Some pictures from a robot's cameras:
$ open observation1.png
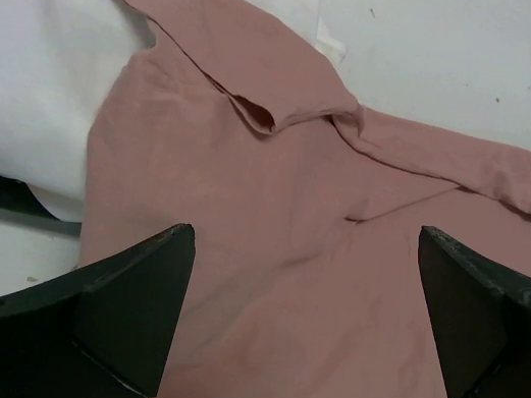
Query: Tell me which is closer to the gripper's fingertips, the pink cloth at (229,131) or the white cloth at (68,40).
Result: pink cloth
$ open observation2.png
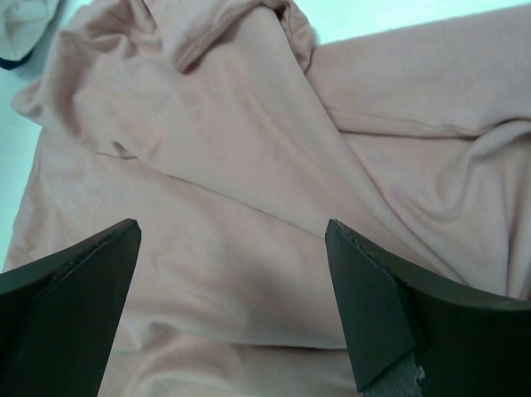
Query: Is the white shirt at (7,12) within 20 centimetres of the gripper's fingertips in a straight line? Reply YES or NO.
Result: NO.
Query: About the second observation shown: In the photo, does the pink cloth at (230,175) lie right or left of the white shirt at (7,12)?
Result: right
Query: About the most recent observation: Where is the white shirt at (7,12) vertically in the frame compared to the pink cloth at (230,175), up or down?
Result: up
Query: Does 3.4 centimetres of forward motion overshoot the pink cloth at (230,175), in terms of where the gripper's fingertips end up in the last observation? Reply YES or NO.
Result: NO.
